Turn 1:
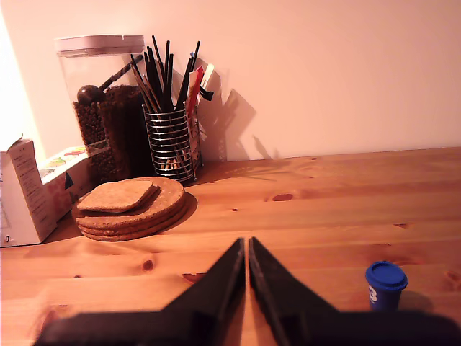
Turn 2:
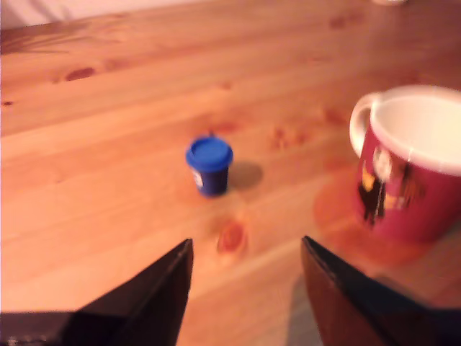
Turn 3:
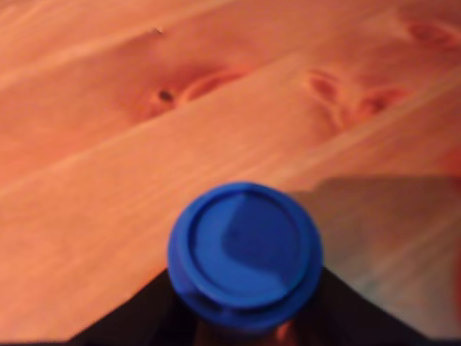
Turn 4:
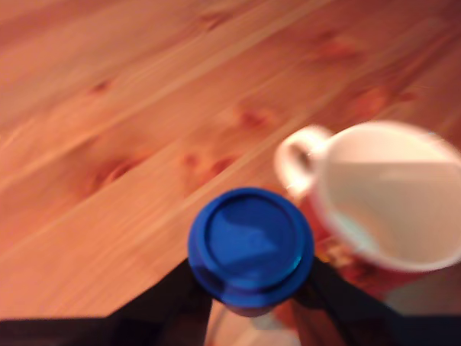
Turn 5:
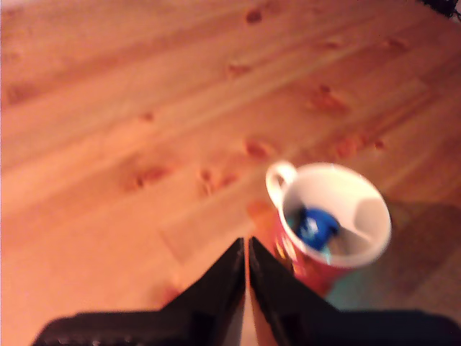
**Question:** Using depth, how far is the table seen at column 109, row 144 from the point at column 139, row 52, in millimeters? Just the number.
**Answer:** 172

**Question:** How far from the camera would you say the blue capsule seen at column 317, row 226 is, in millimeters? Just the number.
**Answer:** 278

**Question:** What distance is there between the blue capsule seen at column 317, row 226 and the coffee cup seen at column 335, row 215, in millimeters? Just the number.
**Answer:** 25

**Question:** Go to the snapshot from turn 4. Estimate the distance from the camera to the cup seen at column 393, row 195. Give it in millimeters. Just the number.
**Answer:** 212

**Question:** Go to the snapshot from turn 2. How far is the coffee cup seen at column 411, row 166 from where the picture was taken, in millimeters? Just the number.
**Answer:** 184

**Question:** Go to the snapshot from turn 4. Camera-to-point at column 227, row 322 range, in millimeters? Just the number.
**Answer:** 206

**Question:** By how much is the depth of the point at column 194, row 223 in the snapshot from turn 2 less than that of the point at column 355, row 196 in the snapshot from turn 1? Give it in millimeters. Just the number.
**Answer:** 237

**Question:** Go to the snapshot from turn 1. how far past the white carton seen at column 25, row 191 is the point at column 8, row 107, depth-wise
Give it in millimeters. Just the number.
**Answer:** 251

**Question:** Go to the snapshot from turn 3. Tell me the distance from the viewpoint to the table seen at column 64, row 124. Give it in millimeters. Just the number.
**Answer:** 165

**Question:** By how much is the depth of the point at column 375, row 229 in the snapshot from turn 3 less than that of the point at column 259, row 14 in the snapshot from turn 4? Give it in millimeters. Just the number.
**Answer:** 232

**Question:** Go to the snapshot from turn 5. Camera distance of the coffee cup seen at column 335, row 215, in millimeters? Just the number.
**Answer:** 292

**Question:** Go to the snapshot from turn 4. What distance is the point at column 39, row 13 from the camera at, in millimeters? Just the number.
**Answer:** 361

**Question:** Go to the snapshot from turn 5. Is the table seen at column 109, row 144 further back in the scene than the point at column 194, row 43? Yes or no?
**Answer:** No.

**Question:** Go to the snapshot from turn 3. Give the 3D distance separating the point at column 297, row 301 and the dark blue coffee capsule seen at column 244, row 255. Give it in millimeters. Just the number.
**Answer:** 15

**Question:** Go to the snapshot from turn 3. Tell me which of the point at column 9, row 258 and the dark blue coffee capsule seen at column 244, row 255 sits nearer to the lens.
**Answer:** dark blue coffee capsule seen at column 244, row 255

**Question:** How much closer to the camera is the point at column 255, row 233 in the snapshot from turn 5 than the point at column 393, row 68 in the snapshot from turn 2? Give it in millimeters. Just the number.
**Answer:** 115

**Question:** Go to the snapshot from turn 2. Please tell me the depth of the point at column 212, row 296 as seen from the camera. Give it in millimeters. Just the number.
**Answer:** 207

